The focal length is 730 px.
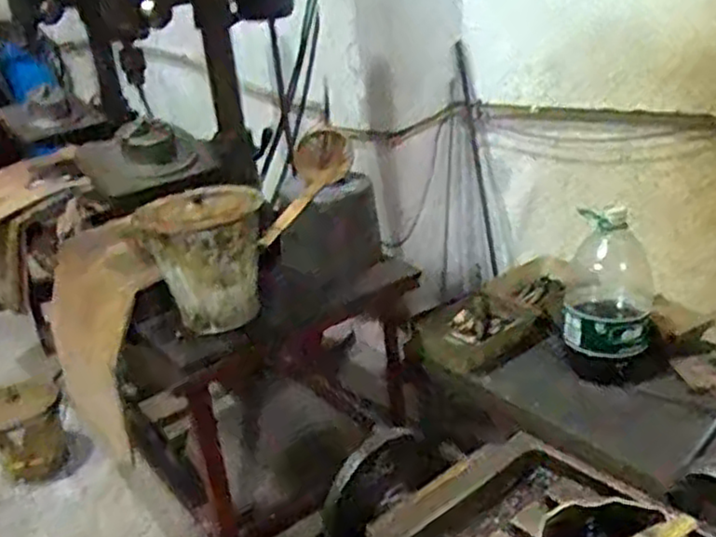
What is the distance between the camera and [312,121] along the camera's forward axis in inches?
110.70

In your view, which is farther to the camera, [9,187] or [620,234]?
[9,187]

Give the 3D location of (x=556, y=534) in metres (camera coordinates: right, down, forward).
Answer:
(0.163, 0.219, 0.600)

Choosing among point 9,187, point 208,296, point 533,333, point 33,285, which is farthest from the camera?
point 33,285

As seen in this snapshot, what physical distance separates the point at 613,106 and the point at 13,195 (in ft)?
5.777

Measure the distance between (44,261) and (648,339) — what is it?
173.4 cm

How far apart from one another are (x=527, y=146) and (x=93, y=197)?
1.225 m

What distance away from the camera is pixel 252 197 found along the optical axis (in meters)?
1.575

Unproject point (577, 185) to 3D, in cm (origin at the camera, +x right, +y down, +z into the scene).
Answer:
(63.1, -23.8, 211.1)

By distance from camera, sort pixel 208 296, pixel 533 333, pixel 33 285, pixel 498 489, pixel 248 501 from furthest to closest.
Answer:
1. pixel 33 285
2. pixel 248 501
3. pixel 533 333
4. pixel 208 296
5. pixel 498 489

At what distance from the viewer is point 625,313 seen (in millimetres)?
1570

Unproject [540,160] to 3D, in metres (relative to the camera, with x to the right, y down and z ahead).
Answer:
(0.529, -0.313, 2.129)

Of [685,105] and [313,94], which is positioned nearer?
[685,105]

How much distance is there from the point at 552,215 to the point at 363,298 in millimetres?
761

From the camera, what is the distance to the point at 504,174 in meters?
2.197

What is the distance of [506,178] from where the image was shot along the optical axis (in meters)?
2.208

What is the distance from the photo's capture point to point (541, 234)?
7.301ft

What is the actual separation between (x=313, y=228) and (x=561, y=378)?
0.657 m

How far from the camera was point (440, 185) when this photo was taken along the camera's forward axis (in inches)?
88.72

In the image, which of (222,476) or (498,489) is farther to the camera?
(222,476)

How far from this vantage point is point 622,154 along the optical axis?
1.877 metres

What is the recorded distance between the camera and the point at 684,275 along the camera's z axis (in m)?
1.859

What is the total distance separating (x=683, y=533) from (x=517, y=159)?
1700mm
